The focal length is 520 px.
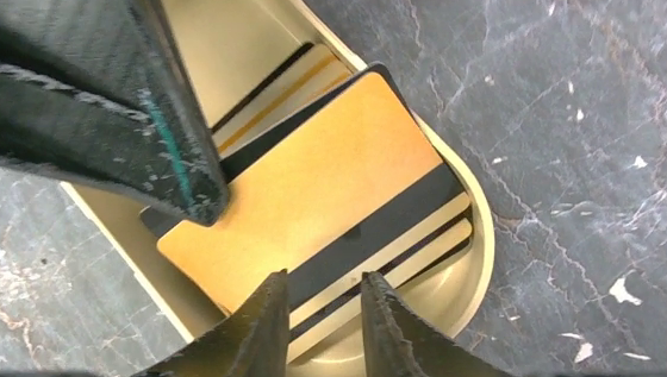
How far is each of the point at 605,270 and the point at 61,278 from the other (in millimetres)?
221

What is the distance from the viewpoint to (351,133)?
0.15 m

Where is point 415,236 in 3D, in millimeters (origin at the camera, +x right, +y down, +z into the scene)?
(26, 15, 163)

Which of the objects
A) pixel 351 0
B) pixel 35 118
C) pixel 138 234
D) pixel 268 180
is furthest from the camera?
pixel 351 0

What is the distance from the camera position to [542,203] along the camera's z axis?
0.19 metres

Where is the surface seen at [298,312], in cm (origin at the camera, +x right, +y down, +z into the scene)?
(-1.2, 4.2, 17.1)

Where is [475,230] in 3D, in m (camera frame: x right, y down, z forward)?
(0.043, 0.013, 0.157)

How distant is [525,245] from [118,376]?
0.17m

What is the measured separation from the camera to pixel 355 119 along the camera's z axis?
0.15 meters

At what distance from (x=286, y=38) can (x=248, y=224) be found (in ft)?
0.28

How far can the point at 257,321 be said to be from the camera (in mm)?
101

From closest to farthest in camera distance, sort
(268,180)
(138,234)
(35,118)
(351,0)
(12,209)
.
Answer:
(35,118) < (268,180) < (138,234) < (351,0) < (12,209)

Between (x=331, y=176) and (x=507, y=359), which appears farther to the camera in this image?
(x=507, y=359)

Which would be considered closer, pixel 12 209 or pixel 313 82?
pixel 313 82

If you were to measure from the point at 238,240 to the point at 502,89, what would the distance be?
0.11 m

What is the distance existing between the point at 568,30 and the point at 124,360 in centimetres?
21.9

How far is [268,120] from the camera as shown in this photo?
0.18 meters

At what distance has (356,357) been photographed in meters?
0.18

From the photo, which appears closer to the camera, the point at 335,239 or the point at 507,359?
the point at 335,239

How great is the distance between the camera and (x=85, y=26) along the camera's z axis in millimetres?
117

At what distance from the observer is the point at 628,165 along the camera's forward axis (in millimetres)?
183

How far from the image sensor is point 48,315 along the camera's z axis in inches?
8.77
